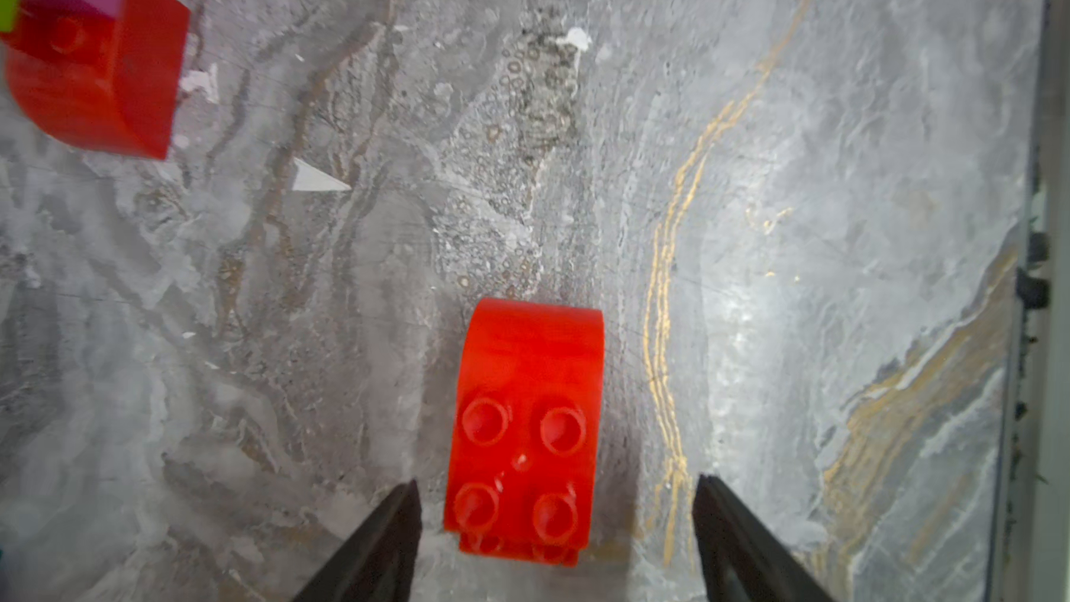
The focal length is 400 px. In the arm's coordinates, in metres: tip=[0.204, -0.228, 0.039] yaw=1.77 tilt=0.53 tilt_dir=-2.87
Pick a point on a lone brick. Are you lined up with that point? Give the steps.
Lone brick: pixel (528, 430)
Going straight down, the gripper lands at: (558, 496)
Offset right in the image ≈ -0.006 m
Offset up in the image ≈ 0.017 m
Image right, in the arm's axes = (cos(yaw), sin(yaw)) = (cos(1.77), sin(1.77)) = (-0.198, 0.980)
Image up, in the arm's axes = (-sin(yaw), cos(yaw)) = (-0.980, -0.198)
Move = offset right · image right + offset up · image up = -0.006 · (-0.198, 0.980) + 0.017 · (-0.980, -0.198) = (-0.015, -0.009) m
Target = tip + move = (0.204, -0.228) + (-0.015, -0.009) = (0.189, -0.237) m
Length of the move = √((-0.015)² + (-0.009)²) = 0.017 m
Lined up (within 0.02 m)? 0.017 < 0.02, so yes
